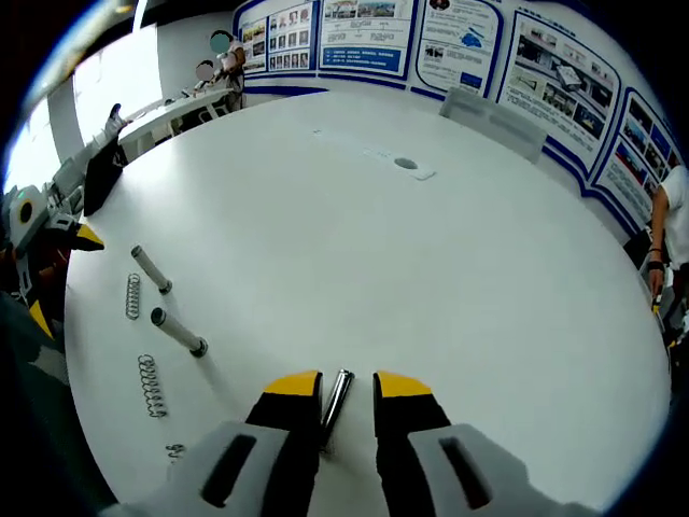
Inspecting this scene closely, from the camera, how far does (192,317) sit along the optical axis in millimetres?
159

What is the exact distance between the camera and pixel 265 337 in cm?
15.8

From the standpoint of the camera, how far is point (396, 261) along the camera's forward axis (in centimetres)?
21.4

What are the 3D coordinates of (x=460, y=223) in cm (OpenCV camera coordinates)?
(14.1, -5.4, 26.0)

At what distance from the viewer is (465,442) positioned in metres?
0.047

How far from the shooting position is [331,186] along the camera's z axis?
0.933 ft

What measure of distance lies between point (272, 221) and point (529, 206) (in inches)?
17.69

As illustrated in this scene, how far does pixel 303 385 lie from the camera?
0.288ft

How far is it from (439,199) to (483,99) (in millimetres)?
695

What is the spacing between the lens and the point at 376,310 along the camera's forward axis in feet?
0.588

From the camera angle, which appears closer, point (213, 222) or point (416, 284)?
point (416, 284)

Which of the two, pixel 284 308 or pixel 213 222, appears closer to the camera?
pixel 284 308

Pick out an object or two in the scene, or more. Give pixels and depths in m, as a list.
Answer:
- fallen pin (335, 401): 0.129 m

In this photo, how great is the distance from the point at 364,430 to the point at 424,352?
74 mm

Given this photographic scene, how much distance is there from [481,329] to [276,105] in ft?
2.802

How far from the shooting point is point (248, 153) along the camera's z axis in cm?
34.8

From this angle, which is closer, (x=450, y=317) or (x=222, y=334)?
(x=222, y=334)

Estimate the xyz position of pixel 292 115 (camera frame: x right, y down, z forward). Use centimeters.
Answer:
(-15.6, -41.4, 51.5)
